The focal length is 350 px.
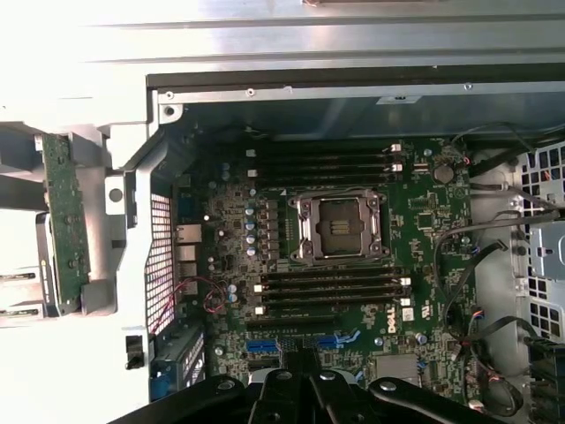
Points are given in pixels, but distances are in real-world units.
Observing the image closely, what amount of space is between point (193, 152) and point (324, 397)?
0.255 meters

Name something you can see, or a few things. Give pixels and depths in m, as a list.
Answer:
- ram (64, 221): 0.311 m
- processor socket (340, 227): 0.362 m

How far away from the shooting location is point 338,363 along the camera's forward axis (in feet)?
1.184

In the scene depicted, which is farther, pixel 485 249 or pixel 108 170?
pixel 108 170

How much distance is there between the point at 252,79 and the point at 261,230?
0.580 ft

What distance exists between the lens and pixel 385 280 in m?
0.362

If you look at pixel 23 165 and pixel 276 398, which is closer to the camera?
pixel 276 398

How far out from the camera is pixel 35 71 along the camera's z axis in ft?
1.252

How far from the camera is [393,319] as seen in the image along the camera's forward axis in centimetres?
36.4

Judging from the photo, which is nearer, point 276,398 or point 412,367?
point 276,398

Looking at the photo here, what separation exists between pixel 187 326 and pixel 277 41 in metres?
0.317

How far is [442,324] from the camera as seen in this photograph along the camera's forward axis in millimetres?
365

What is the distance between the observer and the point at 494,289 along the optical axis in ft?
1.247

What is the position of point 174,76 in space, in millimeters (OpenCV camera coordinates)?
(-67, -87, 214)

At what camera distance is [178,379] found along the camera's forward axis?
0.251 m

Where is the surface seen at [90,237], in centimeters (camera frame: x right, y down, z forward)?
(-20.3, 2.2, 36.7)

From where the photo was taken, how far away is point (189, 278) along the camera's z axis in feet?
1.126

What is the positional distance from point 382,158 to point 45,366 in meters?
0.421
